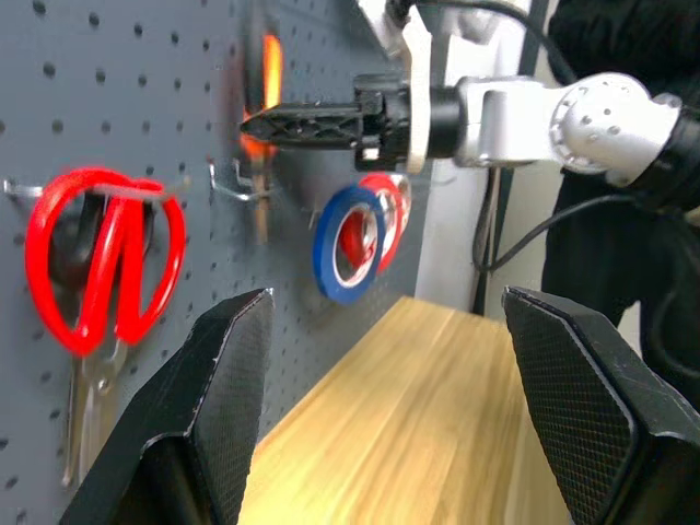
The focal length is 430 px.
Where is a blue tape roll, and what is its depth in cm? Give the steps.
Position in the image: (351, 197)
Opposite edges: (339, 302), (358, 187)
Size in pixels = sqrt((358 - 339)^2 + (302 - 187)^2) = 117 px
Real size ≈ 10.6 cm
Depth = focal length * real size / size in pixels = 430 * 10.6 / 117 = 39.0 cm
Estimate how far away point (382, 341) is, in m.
0.617
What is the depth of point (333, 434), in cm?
43.9
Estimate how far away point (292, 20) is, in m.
0.316
